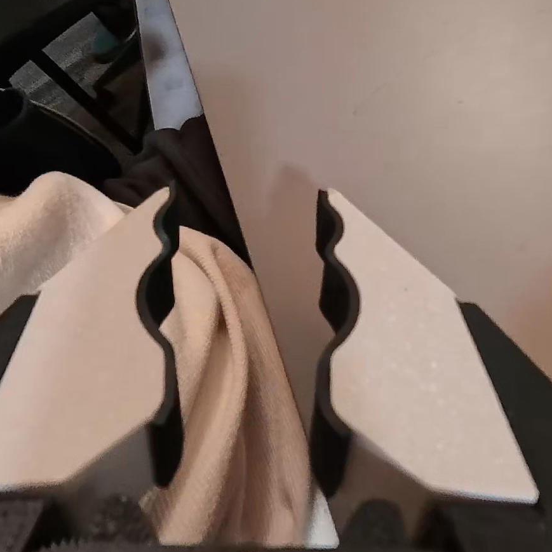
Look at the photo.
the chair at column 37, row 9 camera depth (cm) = 34
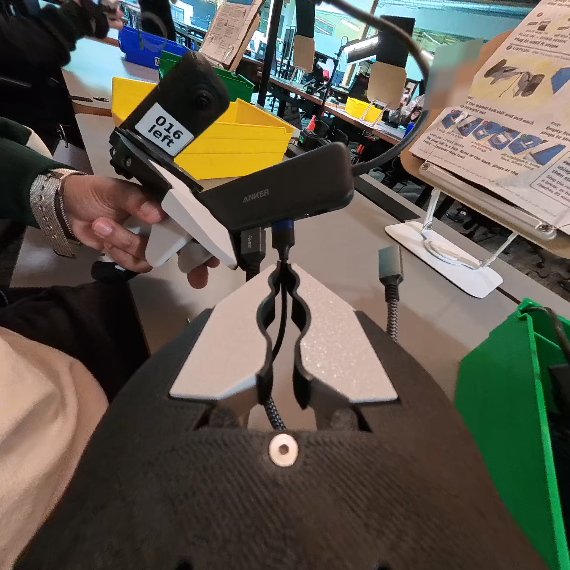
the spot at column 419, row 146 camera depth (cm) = 43
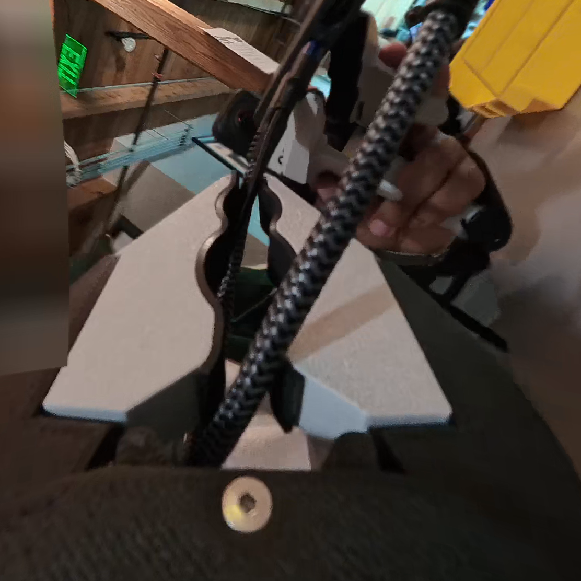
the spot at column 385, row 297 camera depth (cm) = 9
